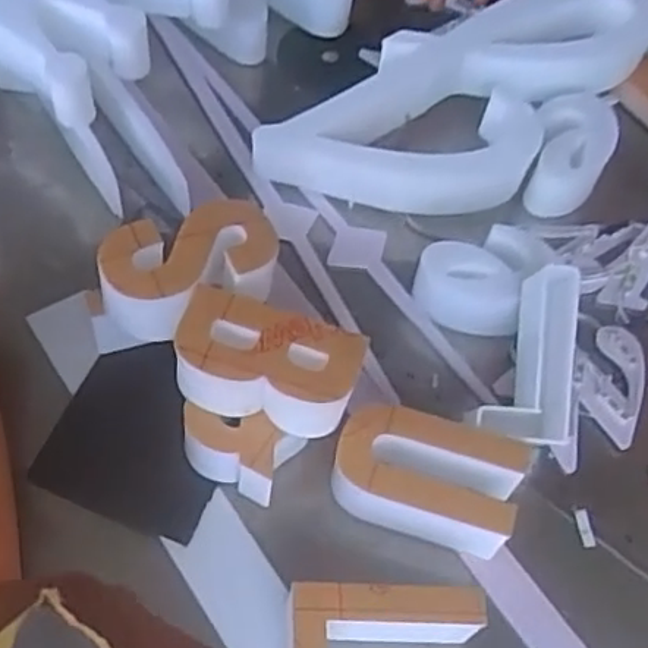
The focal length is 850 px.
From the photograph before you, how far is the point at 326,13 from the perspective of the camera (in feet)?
2.568

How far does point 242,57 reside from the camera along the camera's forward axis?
767 mm

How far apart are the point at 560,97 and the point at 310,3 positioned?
223 mm

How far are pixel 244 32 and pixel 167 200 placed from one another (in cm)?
15.1

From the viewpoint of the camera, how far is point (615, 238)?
68.7 centimetres

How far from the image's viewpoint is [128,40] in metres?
0.675

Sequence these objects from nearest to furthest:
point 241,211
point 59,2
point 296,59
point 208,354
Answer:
point 208,354
point 241,211
point 59,2
point 296,59

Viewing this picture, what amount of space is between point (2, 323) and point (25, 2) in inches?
9.87

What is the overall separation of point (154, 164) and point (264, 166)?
8.6 centimetres

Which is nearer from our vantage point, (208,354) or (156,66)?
(208,354)

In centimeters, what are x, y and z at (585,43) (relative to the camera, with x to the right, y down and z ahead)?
(19.9, -21.1, 73.5)

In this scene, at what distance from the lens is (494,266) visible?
0.610 meters

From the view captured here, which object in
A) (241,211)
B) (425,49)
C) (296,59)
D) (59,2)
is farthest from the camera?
(296,59)

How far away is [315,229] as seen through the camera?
678 millimetres

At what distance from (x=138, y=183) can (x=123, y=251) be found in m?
0.170

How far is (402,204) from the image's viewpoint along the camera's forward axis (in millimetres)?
685

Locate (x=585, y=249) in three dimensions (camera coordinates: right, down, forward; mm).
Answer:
(195, -51, 685)

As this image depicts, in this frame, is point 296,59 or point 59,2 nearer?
point 59,2

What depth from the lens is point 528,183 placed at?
705 mm

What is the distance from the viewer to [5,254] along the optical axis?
0.654 metres

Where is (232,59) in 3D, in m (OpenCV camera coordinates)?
(-0.082, -0.220, 0.772)

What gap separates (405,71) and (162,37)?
0.697 ft
